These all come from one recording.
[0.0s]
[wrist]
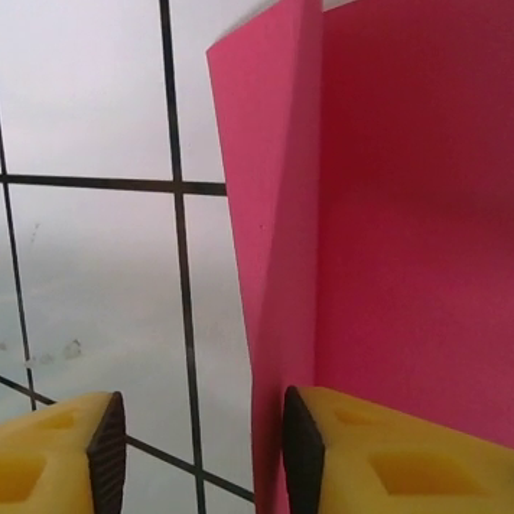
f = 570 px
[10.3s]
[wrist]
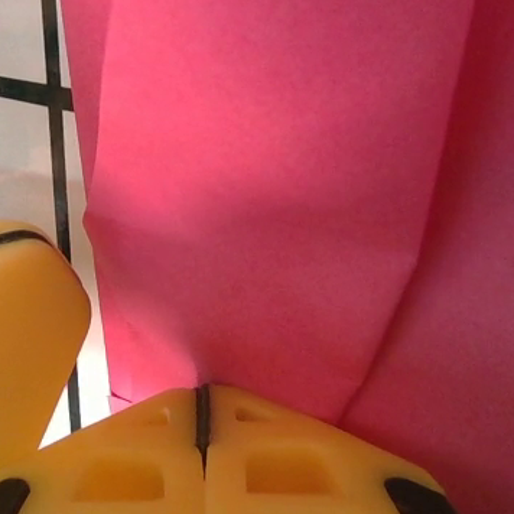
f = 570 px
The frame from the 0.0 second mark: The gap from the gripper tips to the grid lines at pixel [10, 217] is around 7.0 inches.
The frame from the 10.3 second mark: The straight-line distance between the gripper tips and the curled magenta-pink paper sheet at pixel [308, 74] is 2.3 inches.
